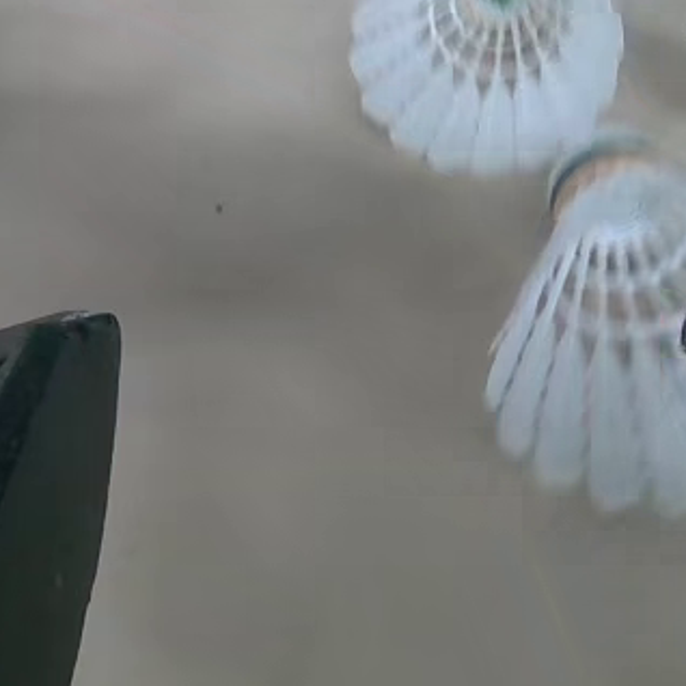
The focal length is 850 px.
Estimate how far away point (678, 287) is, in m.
0.17
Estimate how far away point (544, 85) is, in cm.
21.4
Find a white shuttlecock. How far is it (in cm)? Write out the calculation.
Location: (484, 55)
Opposite edges: (352, 48), (620, 48)
Size in pixels = 620 - 352 = 268 px
Actual size: about 7.1 cm
Distance = focal length * actual size / size in pixels = 850 * 7.1 / 268 = 22.5 cm
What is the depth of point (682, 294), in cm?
16.4
